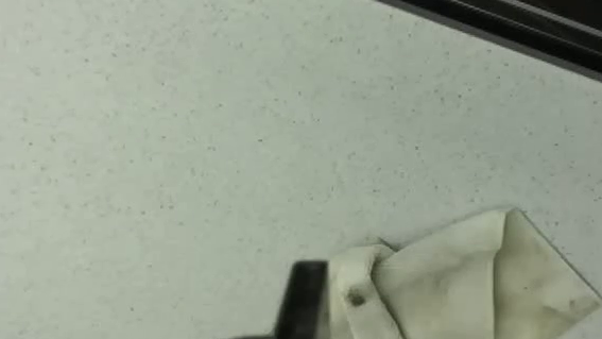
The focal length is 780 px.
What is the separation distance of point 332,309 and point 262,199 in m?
0.097

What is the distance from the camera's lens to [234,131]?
526mm

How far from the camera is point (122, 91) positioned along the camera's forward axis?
0.531m

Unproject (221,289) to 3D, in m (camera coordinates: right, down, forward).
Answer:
(-0.057, 0.088, 0.575)

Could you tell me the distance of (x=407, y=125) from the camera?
50.0 centimetres

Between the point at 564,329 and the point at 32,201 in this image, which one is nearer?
the point at 564,329

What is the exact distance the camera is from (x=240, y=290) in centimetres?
57.1

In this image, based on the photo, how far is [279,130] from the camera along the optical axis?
1.701 feet

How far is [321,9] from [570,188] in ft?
0.648

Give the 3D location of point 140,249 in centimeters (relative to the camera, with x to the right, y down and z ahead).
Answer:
(-11.4, 5.8, 57.6)

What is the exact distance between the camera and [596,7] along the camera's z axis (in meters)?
1.243

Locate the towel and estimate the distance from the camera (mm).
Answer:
(440, 314), 545 mm

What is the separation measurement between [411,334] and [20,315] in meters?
0.299

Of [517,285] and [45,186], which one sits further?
[45,186]

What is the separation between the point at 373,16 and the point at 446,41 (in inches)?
1.87

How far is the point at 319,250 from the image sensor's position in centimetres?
54.7

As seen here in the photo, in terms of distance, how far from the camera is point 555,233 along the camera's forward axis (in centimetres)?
50.8
